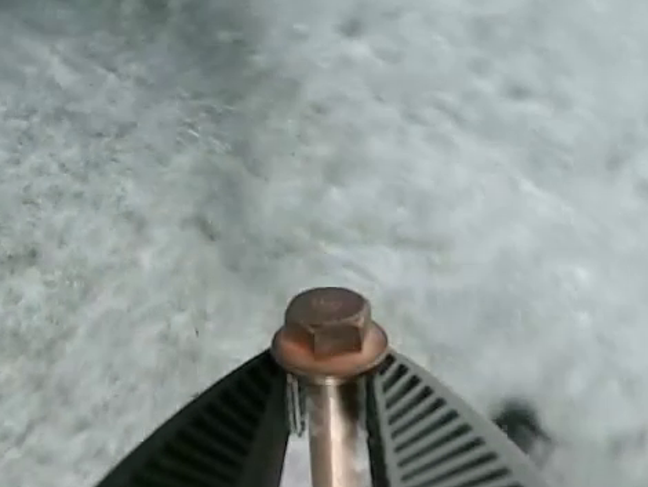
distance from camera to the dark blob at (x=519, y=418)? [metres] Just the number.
0.226

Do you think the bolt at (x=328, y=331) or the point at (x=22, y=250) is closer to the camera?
bolt at (x=328, y=331)

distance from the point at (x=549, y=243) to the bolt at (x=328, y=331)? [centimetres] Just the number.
13.3

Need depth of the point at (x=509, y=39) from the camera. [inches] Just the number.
8.0

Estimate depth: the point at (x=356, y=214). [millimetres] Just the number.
205

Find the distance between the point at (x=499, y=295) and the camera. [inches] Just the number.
8.5

